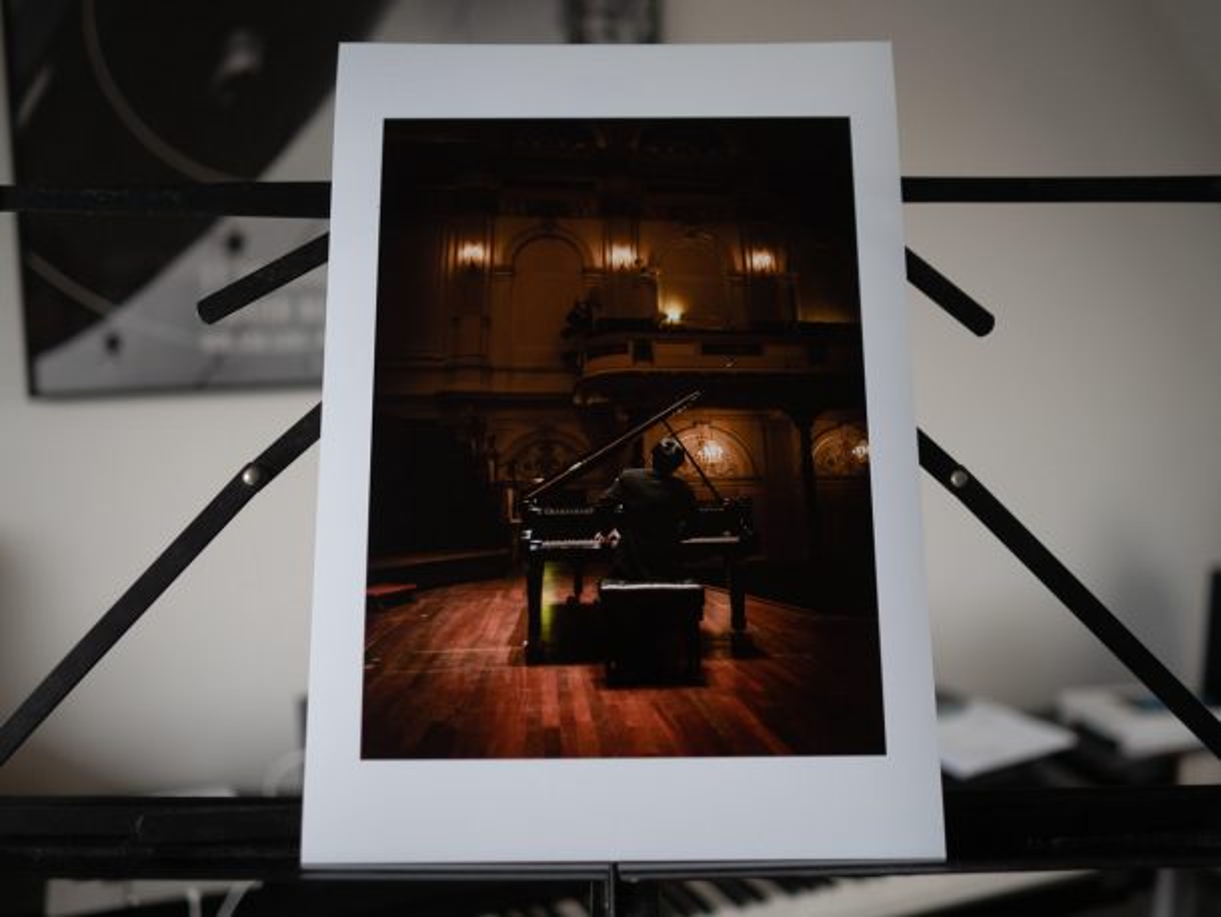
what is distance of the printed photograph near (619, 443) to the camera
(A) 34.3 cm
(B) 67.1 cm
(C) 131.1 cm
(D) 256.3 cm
A
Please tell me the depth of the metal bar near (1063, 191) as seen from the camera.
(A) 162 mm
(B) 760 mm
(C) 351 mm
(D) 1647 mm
C
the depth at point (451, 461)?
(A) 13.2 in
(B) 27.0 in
A
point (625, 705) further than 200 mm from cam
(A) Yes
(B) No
A
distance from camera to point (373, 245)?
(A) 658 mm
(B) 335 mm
B
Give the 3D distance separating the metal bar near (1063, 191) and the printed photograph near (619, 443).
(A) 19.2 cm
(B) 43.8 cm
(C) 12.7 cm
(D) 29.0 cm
A
